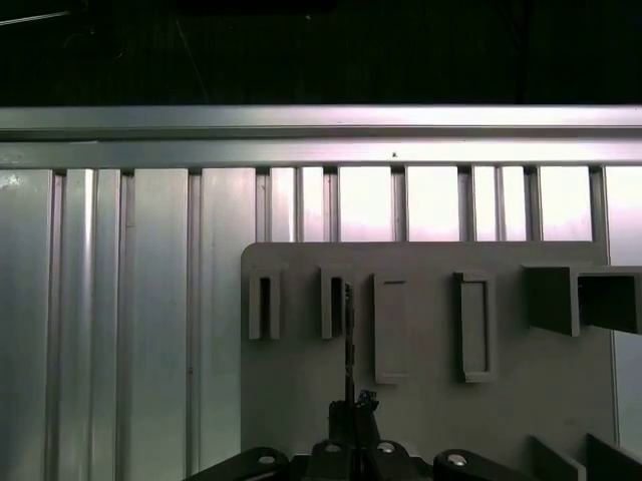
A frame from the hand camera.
From where the picture was taken, the point at (148, 370) is about 22 centimeters away.
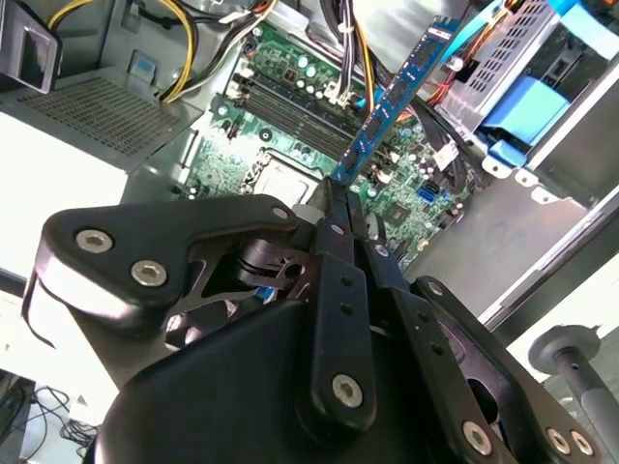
From where the picture was taken, the point at (468, 156) is about 29 centimeters away.
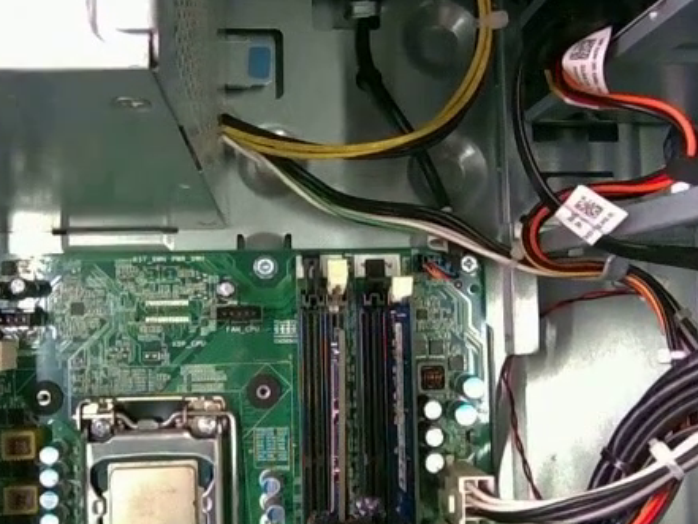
From where the picture was taken, the point at (119, 426) is about 20 centimeters away.
